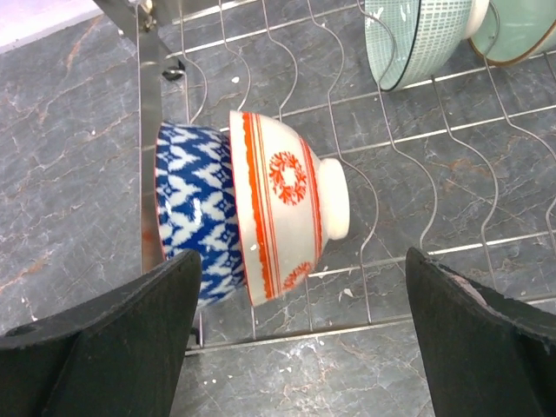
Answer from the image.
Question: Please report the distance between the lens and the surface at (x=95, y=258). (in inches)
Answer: 14.0 in.

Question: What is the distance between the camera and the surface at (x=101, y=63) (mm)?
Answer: 421 mm.

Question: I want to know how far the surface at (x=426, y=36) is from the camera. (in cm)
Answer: 21.3 cm.

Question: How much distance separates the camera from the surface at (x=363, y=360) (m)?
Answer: 0.267 m.

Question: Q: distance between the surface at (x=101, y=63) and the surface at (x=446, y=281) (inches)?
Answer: 17.2 in.

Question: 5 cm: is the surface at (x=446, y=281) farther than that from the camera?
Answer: Yes.

